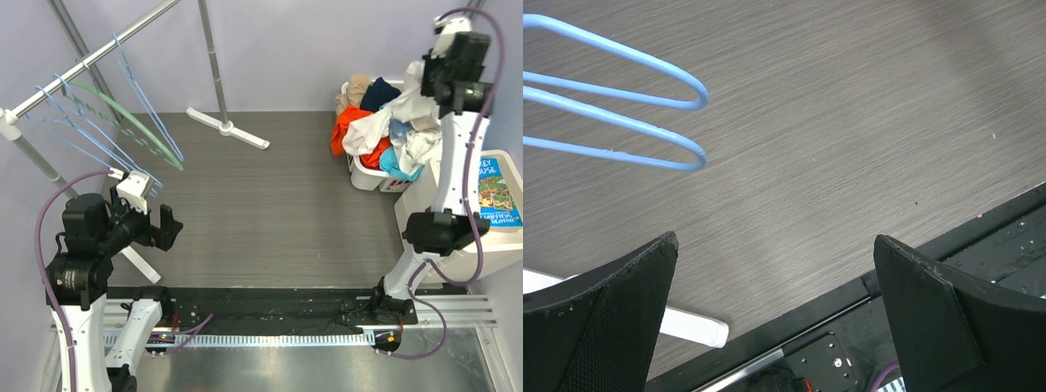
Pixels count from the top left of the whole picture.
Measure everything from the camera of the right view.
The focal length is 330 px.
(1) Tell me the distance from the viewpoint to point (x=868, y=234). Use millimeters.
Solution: 456
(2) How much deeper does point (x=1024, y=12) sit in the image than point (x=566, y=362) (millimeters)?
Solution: 476
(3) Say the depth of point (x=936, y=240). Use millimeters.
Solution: 464
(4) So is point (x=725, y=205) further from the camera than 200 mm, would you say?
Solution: yes
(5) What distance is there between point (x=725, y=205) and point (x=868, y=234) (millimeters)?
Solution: 203
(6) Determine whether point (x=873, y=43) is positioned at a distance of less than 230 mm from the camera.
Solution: no
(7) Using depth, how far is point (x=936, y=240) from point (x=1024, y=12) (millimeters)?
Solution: 425
